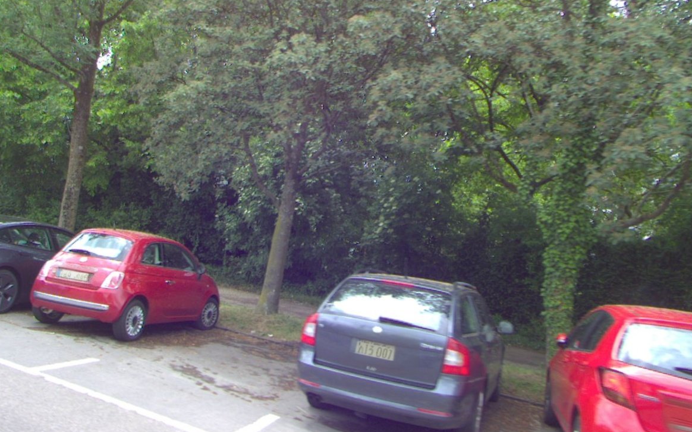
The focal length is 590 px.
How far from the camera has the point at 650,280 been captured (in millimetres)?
12703

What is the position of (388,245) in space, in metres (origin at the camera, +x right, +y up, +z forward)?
(1.19, -0.84, 16.87)

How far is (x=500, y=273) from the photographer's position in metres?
14.8

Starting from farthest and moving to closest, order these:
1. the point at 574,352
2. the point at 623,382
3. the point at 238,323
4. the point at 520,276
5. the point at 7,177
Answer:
the point at 7,177 → the point at 520,276 → the point at 238,323 → the point at 574,352 → the point at 623,382

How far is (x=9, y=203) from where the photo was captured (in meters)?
22.9

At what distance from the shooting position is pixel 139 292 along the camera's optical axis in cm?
800

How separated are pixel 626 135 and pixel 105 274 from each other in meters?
7.06

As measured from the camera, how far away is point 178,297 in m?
8.99

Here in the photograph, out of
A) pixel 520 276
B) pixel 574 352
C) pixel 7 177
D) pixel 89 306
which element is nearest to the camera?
pixel 574 352

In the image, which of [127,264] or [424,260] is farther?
[424,260]

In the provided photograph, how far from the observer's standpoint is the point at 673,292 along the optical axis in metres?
12.6

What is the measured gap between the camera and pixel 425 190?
1552 centimetres

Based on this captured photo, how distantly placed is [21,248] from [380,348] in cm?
658

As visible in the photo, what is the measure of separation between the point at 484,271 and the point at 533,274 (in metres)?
1.17

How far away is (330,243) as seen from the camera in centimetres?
1660

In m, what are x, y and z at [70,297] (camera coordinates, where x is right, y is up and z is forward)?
(-3.76, -1.07, 7.71)

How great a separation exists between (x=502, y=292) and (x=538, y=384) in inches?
256

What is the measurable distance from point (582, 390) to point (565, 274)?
165 inches

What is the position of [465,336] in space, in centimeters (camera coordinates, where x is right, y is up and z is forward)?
(104, -102, 521)

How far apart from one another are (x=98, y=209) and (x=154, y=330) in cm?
1542

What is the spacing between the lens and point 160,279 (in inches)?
337

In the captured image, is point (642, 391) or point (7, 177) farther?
point (7, 177)

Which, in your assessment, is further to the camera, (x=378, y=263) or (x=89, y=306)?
(x=378, y=263)
